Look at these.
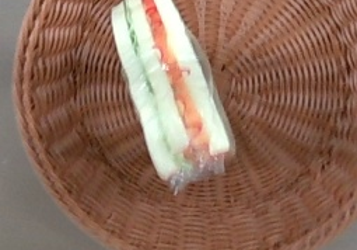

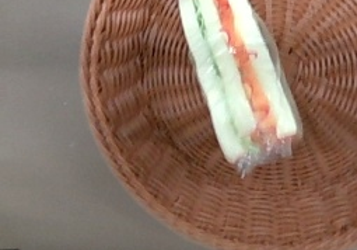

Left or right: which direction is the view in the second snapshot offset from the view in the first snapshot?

left

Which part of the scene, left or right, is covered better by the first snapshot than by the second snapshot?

right

